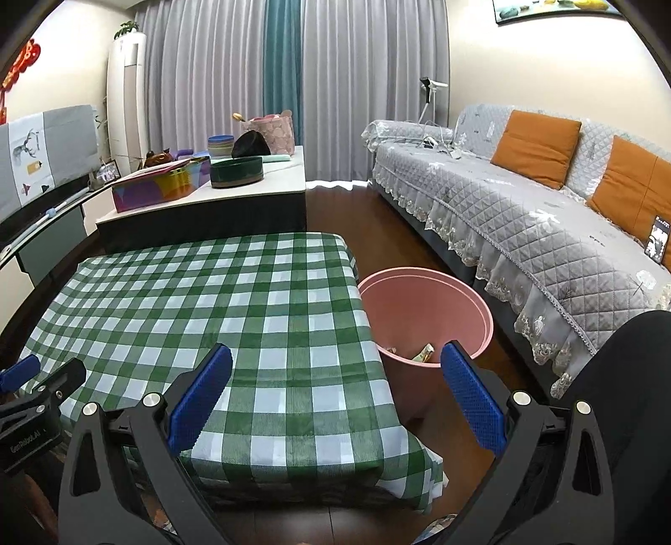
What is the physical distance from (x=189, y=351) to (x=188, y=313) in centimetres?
8.1

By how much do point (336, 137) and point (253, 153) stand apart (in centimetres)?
143.5

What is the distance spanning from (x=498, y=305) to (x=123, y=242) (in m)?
1.065

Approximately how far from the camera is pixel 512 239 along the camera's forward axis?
549 millimetres

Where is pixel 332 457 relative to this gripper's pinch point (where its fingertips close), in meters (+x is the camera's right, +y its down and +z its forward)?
(-0.003, 0.124, 0.058)

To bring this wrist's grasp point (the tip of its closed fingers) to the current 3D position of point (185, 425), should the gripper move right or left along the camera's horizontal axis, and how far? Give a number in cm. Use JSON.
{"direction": "left", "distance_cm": 4.9}

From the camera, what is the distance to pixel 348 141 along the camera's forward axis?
204.3 cm

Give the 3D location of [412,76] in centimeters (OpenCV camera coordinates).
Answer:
(70.2, -181.5, 176.2)

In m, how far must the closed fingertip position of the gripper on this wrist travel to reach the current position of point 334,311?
0.223

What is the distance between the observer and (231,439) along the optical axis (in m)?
0.194

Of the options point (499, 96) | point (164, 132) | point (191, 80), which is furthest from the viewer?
point (164, 132)

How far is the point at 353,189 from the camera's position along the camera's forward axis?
2065mm

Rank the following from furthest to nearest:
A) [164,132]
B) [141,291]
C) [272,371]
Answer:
[164,132] → [141,291] → [272,371]

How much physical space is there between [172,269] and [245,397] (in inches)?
13.51

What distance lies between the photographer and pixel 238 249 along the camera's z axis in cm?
50.8

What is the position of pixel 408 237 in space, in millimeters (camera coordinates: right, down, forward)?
(375, -192, 1273)

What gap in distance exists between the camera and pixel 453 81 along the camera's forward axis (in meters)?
1.720

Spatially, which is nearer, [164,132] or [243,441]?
[243,441]

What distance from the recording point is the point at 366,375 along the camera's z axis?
263mm

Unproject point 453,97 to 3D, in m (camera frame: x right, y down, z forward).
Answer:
(1.108, -1.666, 1.790)

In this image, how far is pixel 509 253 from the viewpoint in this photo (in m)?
0.564

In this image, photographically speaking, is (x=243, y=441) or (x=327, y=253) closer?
(x=243, y=441)

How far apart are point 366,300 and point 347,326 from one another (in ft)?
0.516

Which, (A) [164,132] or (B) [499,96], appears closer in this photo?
(B) [499,96]

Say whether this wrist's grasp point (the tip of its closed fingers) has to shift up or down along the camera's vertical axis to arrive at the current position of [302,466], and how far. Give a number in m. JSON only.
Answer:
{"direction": "down", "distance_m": 0.130}

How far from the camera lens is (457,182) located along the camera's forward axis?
77.9 centimetres

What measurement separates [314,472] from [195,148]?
2420 mm
